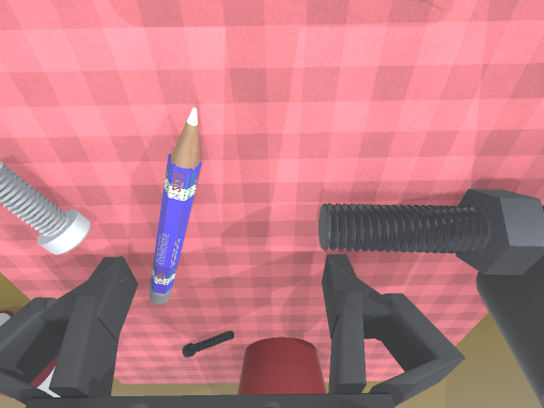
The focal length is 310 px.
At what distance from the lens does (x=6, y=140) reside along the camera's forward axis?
9.1cm

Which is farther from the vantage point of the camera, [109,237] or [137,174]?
[109,237]

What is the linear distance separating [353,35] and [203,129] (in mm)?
46

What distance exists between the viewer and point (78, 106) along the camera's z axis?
3.29 inches

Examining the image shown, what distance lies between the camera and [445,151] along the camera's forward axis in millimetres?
95

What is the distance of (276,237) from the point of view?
12.2 centimetres

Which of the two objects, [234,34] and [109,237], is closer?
[234,34]

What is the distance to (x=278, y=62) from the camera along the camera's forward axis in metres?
0.076

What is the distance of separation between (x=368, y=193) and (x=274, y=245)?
4.3 centimetres

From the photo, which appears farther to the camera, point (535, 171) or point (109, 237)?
point (109, 237)

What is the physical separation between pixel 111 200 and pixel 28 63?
4.7 cm

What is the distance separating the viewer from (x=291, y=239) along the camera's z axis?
0.123 metres

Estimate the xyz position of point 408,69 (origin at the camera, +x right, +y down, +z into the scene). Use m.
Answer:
(0.035, -0.034, 0.078)

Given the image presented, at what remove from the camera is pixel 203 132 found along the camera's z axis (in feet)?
0.294

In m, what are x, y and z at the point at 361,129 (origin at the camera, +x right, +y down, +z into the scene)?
(0.026, -0.022, 0.089)

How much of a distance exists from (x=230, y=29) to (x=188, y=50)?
12 millimetres

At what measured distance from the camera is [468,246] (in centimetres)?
9.7

